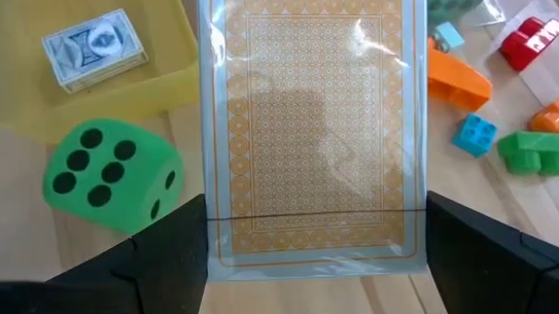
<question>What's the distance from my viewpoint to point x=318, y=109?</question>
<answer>0.09 m</answer>
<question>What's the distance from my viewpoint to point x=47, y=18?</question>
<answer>0.39 m</answer>
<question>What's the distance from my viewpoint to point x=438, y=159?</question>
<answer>0.35 m</answer>
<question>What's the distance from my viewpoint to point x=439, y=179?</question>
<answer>0.34 m</answer>
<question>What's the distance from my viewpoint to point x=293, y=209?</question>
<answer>0.09 m</answer>
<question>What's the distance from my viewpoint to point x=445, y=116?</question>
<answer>0.36 m</answer>
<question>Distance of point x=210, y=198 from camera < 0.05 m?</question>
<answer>no</answer>
